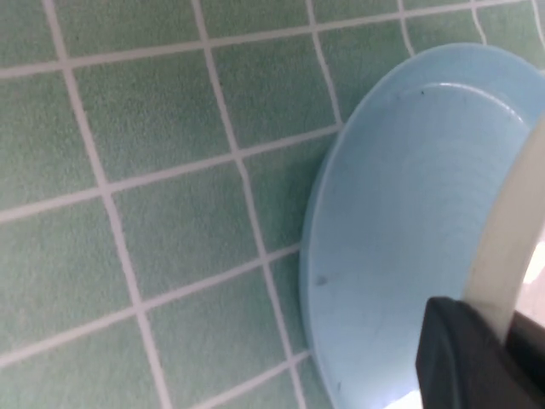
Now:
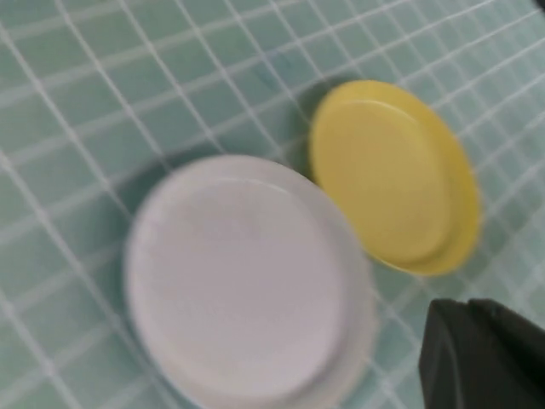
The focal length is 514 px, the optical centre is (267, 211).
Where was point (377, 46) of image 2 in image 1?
out of view
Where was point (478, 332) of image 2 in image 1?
on the gripper
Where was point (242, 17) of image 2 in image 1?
out of view
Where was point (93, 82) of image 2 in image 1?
out of view
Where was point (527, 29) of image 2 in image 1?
out of view
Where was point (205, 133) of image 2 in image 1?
out of view
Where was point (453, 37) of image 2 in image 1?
out of view
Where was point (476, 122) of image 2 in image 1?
out of view
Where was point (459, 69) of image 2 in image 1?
out of view
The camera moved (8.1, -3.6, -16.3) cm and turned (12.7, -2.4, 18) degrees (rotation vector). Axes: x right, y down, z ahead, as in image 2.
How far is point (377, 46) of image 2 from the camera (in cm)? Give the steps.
Same point in image 1: out of view, so can't triangulate
Depth by eye ≈ 49.8 cm
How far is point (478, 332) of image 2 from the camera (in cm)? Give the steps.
Same point in image 1: it moves with the camera, so can't triangulate
Depth by eye ≈ 9.5 cm
